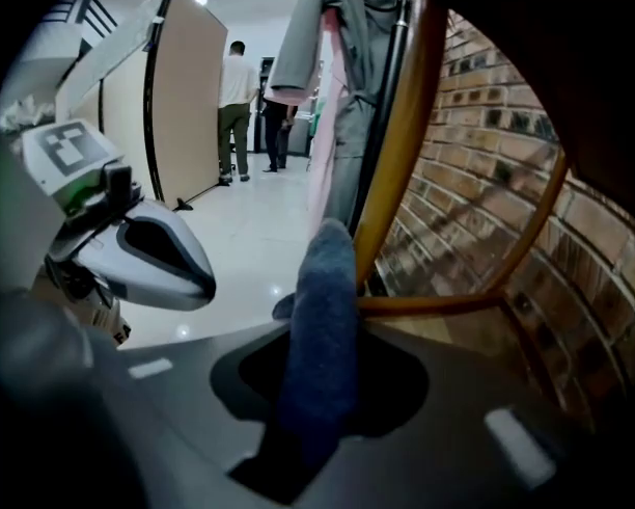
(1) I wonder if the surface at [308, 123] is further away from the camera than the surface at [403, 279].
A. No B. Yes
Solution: B
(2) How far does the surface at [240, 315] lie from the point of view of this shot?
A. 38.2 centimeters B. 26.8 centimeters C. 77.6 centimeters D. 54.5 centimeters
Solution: D
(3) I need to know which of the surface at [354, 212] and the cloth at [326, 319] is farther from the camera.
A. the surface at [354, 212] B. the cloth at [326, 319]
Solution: A
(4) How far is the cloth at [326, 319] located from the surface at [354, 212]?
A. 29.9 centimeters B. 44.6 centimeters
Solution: B
